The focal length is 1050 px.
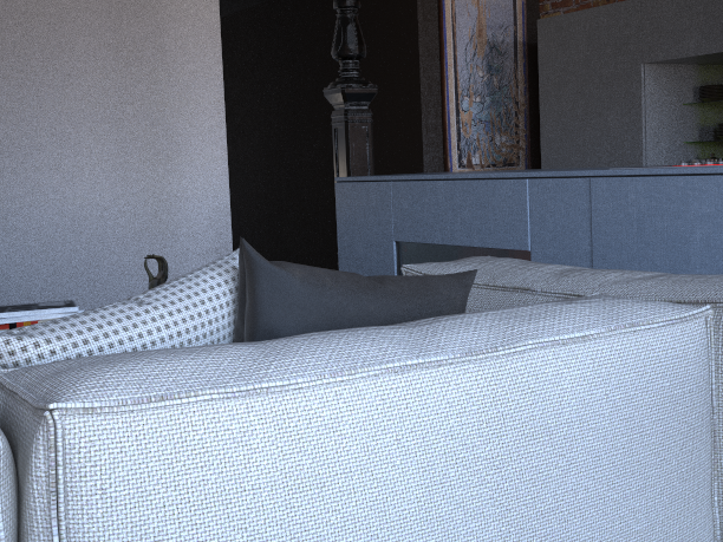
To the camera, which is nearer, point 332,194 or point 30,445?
point 30,445

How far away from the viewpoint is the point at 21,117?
608 centimetres

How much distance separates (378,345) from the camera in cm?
137

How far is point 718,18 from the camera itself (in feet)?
18.4

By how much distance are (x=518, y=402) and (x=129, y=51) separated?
5.45 m

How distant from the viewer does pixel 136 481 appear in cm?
114

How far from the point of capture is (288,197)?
30.9ft

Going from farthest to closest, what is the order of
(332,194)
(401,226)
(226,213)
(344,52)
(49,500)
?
(332,194)
(226,213)
(344,52)
(401,226)
(49,500)

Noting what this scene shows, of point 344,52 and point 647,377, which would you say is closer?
point 647,377

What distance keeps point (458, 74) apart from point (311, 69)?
1.75 m

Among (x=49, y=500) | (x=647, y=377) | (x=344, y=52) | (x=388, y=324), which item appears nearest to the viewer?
(x=49, y=500)

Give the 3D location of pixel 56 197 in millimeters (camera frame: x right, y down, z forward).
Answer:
(-1801, -433, 6210)

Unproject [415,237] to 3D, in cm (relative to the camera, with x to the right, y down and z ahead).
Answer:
(22, -13, 419)

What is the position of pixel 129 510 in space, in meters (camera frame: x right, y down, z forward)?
(-0.25, 0.26, 1.13)

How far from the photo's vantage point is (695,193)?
9.59ft

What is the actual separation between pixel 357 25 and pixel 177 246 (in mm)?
2241

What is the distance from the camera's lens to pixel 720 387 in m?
1.66

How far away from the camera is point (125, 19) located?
635cm

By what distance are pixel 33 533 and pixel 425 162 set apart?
652cm

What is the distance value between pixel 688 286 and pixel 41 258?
16.5 feet

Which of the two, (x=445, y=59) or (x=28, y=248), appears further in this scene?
(x=445, y=59)

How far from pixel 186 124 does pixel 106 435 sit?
5629mm

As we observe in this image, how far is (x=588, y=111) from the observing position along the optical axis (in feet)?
21.5
